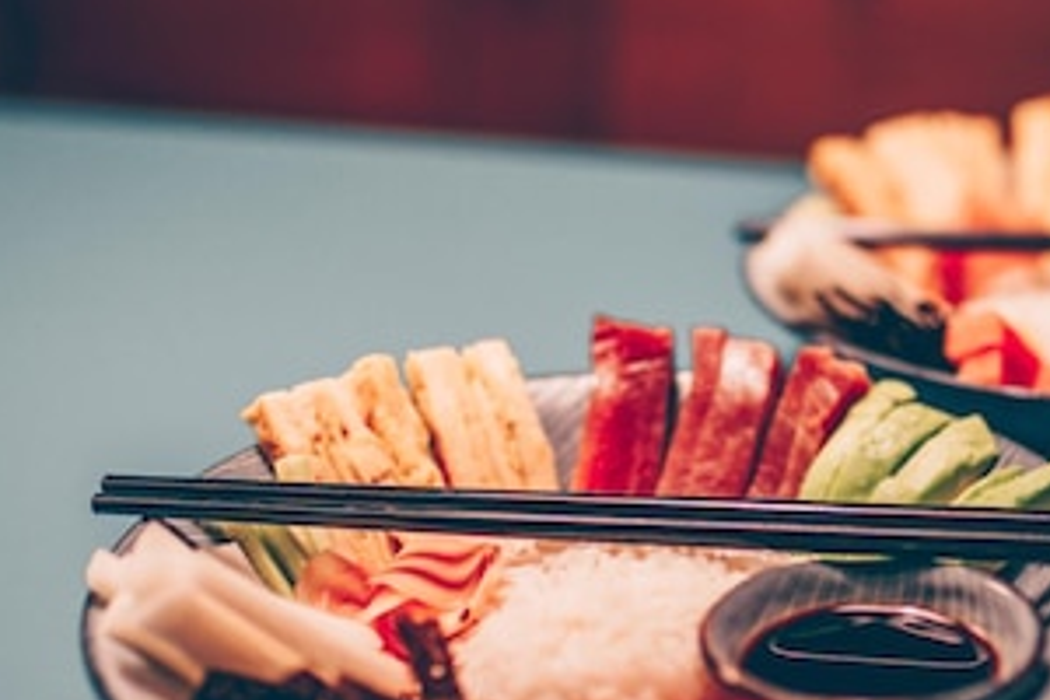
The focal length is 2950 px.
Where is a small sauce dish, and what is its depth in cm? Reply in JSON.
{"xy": [876, 652], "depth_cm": 63.2}
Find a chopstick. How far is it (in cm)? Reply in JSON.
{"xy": [663, 516], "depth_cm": 66.2}
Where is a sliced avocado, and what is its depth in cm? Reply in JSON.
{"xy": [1030, 484], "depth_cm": 68.9}
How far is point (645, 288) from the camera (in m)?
0.965
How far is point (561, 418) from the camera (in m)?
0.749
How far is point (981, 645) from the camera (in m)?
0.623
